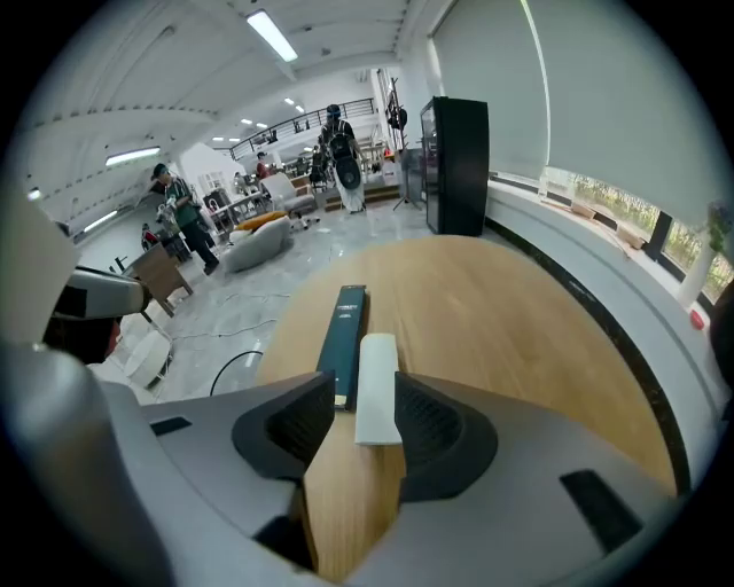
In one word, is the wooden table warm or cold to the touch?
Unknown

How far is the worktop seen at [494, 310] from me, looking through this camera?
About 0.21m

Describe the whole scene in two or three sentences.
A gripper reaches over a wooden table in a large, bright indoor space with a shiny floor. Behind the table there are people standing, seating and desks, and a railing runs along an upper level. Windows with pale blinds line the right side.

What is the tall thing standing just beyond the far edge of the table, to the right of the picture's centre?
It is a tall black cabinet that looks like a fridge.

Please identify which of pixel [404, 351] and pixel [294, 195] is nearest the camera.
Pixel [404, 351]

